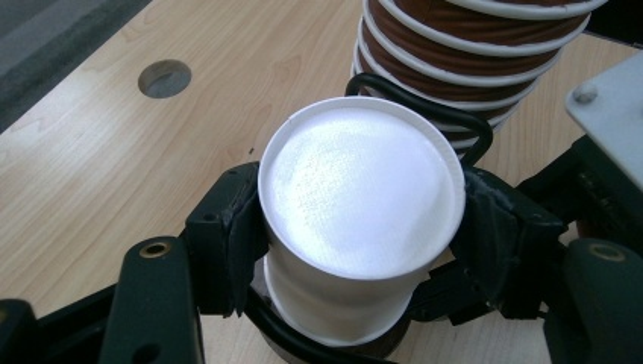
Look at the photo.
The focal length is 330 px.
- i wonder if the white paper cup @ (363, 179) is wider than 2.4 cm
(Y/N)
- Y
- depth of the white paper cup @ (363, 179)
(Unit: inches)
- approximately 3.6 in
